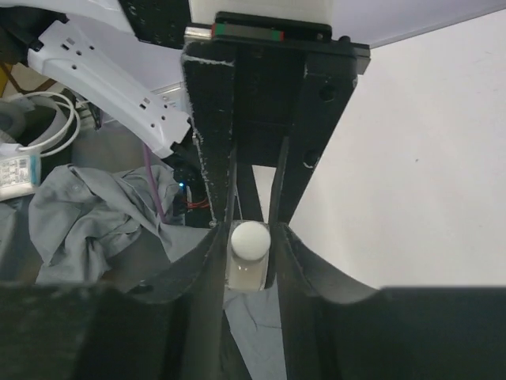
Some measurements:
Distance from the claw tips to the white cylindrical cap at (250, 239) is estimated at 0.022 m.
